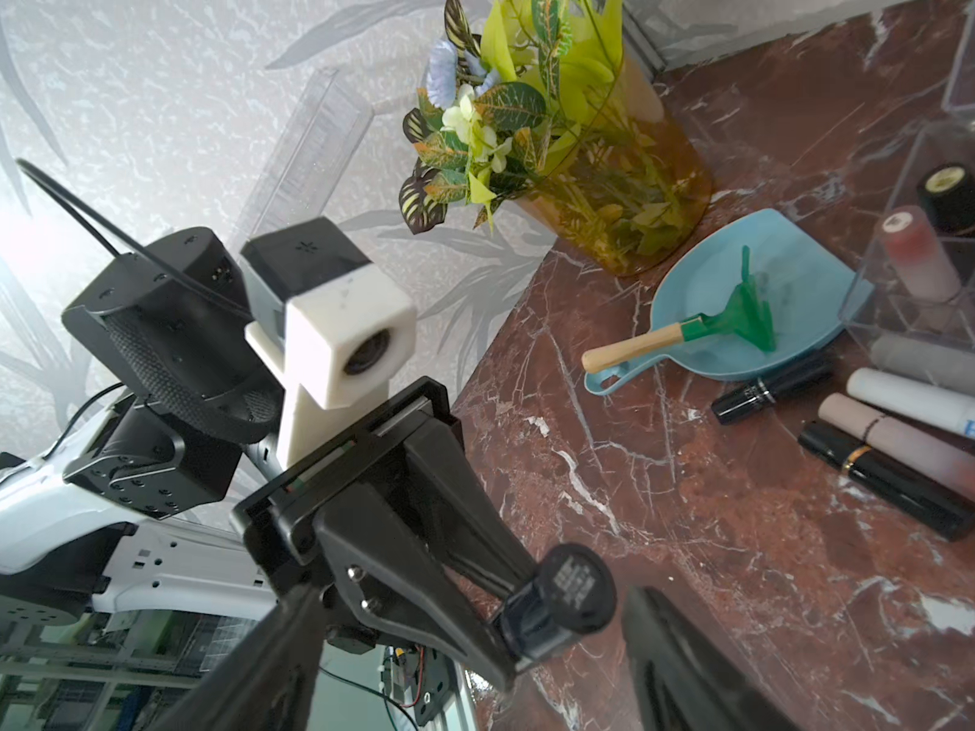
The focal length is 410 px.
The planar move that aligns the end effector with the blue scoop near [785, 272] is 0.25 m to the right and 0.00 m up.
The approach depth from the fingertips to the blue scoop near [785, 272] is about 0.27 m.
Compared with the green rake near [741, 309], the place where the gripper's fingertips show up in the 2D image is lower.
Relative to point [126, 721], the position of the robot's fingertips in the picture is higher.
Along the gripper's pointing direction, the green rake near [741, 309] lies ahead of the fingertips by 0.26 m.
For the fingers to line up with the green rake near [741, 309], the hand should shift 0.22 m to the right.
